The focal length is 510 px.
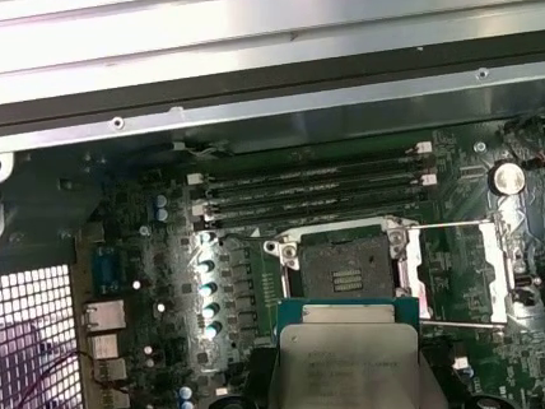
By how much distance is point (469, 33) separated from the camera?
34.6 centimetres

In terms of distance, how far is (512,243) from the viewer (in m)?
0.319

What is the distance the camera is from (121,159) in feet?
0.988

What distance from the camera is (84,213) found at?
0.292m

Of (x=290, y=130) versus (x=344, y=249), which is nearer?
(x=290, y=130)

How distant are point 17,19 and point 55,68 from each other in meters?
0.047

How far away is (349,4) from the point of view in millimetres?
359

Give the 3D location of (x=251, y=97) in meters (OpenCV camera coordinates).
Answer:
(-0.008, -0.040, 0.189)

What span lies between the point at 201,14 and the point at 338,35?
102mm

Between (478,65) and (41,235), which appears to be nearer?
(478,65)

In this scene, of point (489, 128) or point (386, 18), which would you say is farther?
point (386, 18)

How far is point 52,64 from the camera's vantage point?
379mm

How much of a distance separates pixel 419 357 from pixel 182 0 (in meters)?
0.313

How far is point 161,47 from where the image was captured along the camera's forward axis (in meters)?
0.373

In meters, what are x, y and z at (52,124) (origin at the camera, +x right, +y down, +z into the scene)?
(-0.083, -0.031, 0.197)

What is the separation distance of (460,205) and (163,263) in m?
0.199

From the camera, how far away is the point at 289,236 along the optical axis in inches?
13.13
